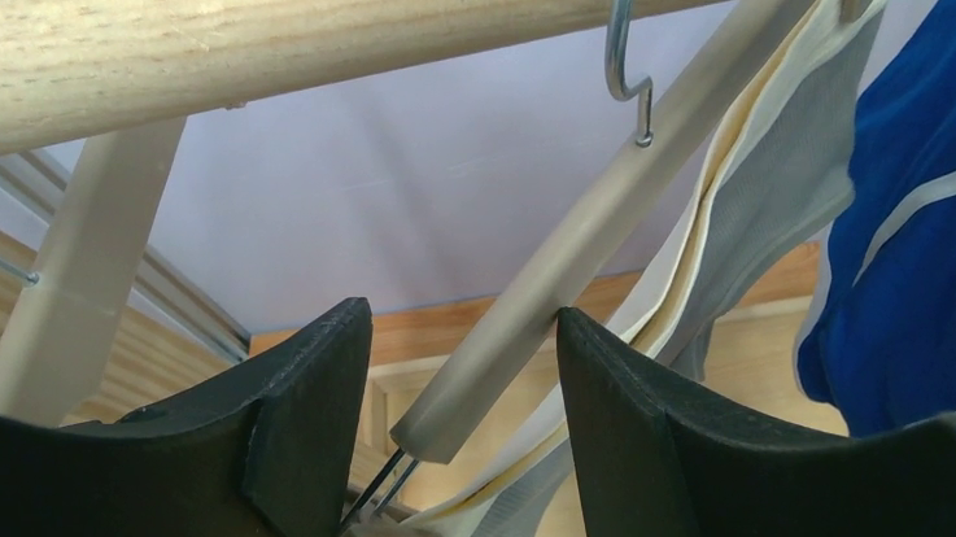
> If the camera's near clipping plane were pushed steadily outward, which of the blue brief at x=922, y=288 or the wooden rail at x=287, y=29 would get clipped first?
the wooden rail
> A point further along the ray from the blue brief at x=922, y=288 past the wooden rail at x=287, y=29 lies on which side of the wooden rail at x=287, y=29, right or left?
left
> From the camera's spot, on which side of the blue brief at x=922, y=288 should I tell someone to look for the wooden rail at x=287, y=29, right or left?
left
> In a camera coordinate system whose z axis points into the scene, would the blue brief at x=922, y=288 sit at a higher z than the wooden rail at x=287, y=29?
yes
